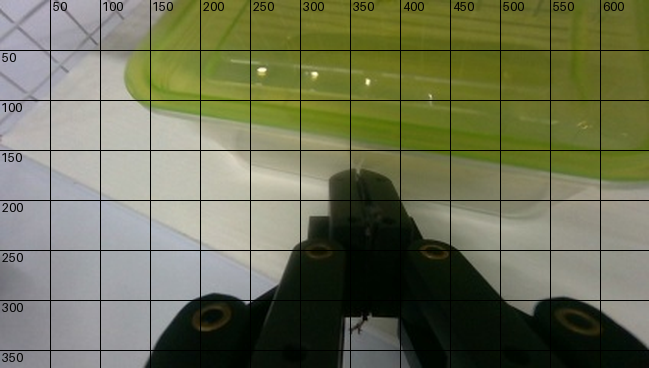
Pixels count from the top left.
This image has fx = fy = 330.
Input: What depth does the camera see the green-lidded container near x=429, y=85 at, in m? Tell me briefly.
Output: About 0.161 metres from the camera.
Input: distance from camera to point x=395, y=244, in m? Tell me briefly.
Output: Estimated at 0.077 metres.
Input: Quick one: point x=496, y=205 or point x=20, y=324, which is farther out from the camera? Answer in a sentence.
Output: Point x=20, y=324 is more distant.
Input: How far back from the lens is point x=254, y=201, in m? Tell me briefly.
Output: Estimated at 0.133 metres.
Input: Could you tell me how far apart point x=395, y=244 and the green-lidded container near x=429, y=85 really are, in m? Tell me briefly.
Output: Somewhere around 0.110 metres.
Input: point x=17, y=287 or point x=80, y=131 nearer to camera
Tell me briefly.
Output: Closer: point x=17, y=287
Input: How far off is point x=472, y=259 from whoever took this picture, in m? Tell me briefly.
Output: Somewhere near 0.109 metres.
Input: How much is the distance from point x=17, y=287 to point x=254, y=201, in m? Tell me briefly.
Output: Just about 0.117 metres.
